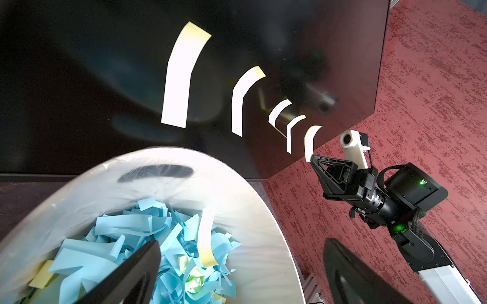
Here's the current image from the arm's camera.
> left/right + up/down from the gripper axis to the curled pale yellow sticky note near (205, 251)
Go 4.8 cm left and 12.4 cm down.
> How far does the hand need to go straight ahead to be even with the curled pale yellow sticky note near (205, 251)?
Around 8.2 cm to go.
